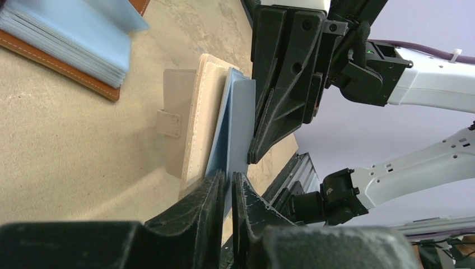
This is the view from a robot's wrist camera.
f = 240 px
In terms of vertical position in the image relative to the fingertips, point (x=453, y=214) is further down.
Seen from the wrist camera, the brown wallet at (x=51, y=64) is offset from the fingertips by 0.147 meters left.
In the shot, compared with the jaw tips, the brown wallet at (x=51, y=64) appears higher.
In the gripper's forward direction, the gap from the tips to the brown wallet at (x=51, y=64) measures 0.092 meters.
